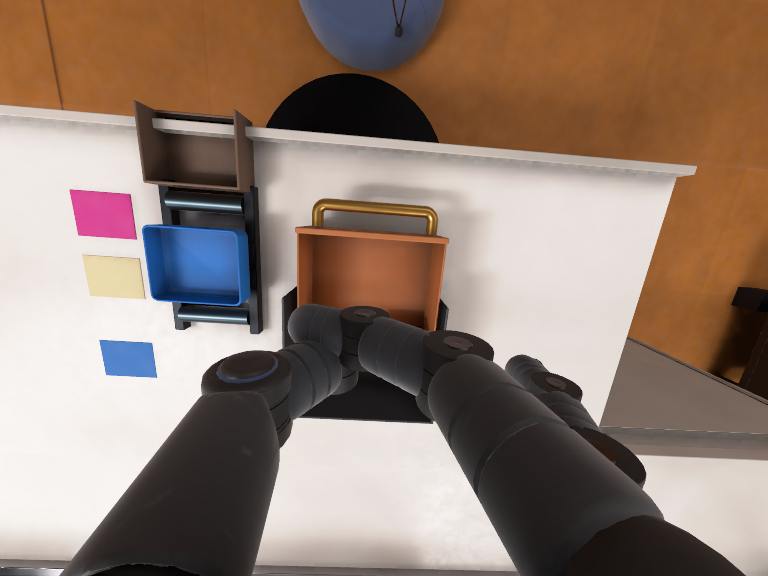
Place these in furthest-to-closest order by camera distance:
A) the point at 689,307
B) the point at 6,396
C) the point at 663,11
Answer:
the point at 689,307, the point at 663,11, the point at 6,396

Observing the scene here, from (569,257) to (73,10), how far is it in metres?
1.911

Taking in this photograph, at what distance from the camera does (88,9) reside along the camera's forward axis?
1.047 m

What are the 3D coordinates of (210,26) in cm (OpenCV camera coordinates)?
(-68.2, -102.8, 106.9)

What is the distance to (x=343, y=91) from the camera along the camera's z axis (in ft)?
3.718

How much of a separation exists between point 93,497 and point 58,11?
1702mm

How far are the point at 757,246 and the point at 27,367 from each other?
2.638m

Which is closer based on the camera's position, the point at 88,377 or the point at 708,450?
the point at 88,377

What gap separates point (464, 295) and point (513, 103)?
44.52 inches

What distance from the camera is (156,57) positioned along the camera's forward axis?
108.9cm

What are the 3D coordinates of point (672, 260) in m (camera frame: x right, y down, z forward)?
(1.425, -0.136, 1.343)

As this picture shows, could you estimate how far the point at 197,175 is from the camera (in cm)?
41.4

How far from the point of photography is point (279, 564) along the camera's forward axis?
0.619 m

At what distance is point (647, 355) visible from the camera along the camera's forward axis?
3.411 ft

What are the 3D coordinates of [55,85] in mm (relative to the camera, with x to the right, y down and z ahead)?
(-1334, -822, 1104)

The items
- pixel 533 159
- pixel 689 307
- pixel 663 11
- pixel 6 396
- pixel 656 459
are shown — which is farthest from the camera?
pixel 689 307

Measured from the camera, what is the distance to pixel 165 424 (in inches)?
20.56

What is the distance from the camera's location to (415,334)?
0.096 metres

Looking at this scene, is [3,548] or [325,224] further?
[3,548]

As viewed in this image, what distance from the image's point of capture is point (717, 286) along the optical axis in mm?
1382

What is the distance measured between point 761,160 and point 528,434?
2.154 m

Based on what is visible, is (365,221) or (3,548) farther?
(3,548)

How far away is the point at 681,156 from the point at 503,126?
2.728 feet
